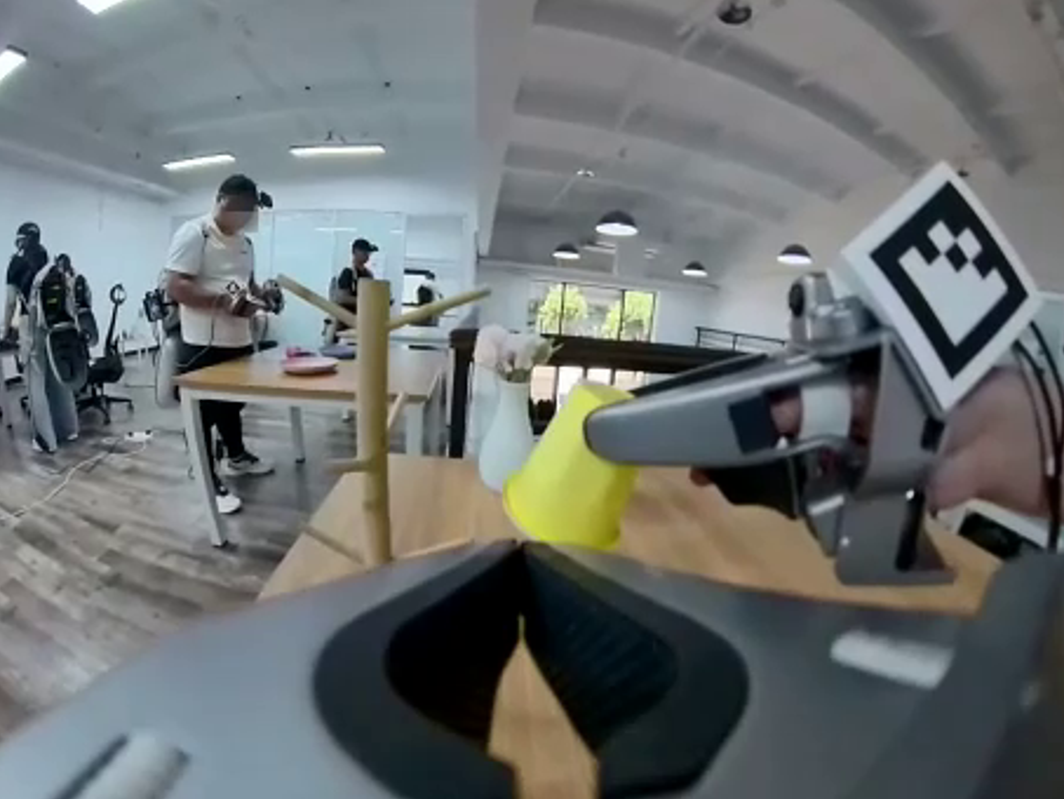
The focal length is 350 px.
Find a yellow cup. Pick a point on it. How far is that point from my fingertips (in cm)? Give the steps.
Where the fingertips would meet: at (536, 528), depth: about 11.0 cm
Yellow cup: at (567, 494), depth: about 16.9 cm
Forward = object depth - fingertip depth = 16.9 - 11.0 = 5.9 cm
Right of the fingertips: about 1.9 cm
Down from the fingertips: about 1.1 cm
Straight-line distance = sqrt(forward^2 + right^2 + down^2) = sqrt(5.9^2 + 1.9^2 + 1.1^2) = 6.3 cm
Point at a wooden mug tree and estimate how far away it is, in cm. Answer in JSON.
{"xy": [374, 419], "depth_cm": 22.6}
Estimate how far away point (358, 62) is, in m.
2.989
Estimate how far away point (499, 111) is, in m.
1.732
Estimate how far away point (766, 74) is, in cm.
253.2
